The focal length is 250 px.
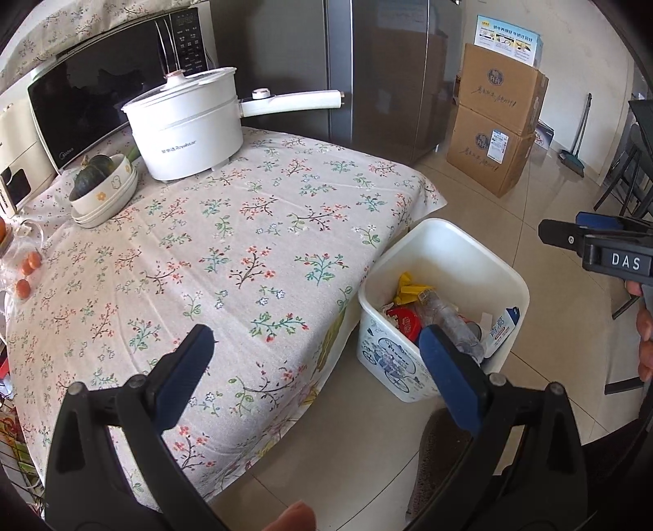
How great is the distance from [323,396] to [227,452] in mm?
319

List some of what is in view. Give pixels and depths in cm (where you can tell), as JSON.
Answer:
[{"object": "green squash", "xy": [88, 179]}, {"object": "floral-cloth table", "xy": [229, 253], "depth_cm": 29.1}, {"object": "microwave", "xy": [102, 98]}, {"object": "white electric pot", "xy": [192, 127], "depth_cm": 33.9}]

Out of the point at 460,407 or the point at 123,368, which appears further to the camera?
the point at 123,368

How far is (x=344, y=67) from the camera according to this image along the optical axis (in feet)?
1.386

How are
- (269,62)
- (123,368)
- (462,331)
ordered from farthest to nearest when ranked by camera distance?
(269,62) → (462,331) → (123,368)

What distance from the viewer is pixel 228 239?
1.007ft

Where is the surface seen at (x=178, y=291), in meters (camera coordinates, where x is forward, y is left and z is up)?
(0.258, 0.159, -0.040)

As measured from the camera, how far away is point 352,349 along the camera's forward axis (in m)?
0.510

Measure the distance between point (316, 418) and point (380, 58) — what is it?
0.809m

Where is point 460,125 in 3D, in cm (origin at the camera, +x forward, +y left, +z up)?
(85.2, -62.9, 57.2)

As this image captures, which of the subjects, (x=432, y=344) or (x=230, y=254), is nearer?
(x=432, y=344)

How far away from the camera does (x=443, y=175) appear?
936 millimetres

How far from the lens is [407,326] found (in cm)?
41.7

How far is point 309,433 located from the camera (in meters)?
0.404

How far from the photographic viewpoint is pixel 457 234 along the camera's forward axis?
1.209ft

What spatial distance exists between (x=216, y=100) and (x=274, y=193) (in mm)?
202

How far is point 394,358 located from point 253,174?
0.373 m

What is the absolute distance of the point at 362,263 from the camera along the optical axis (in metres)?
0.271
